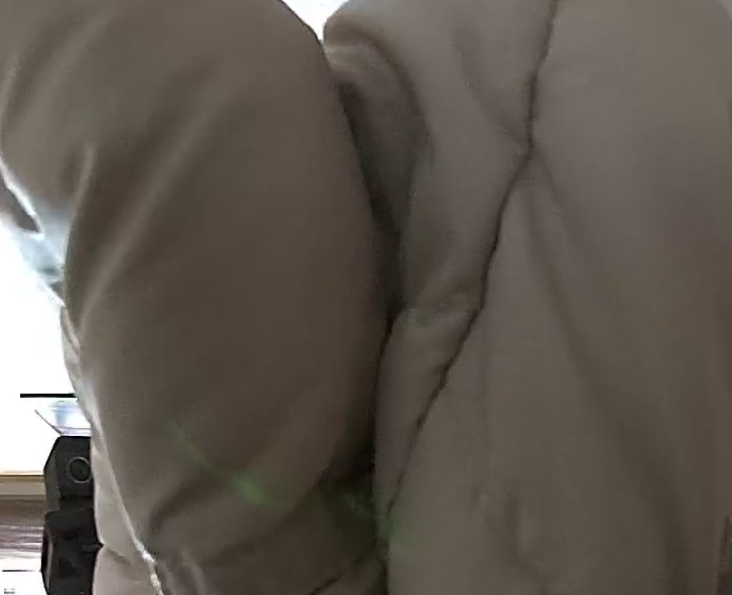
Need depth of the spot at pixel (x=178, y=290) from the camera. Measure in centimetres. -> It's 6.1 centimeters away.
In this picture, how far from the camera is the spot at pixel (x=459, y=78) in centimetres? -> It's roughly 6.6 centimeters from the lens.
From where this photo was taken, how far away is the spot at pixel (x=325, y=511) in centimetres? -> I'd estimate 6.7 centimeters.
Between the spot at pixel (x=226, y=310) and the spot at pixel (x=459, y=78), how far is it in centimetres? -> Just about 3.6 centimeters.
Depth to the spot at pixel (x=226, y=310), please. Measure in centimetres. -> Roughly 6.3 centimeters.
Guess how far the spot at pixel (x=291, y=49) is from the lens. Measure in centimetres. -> 6.6 centimeters from the camera.
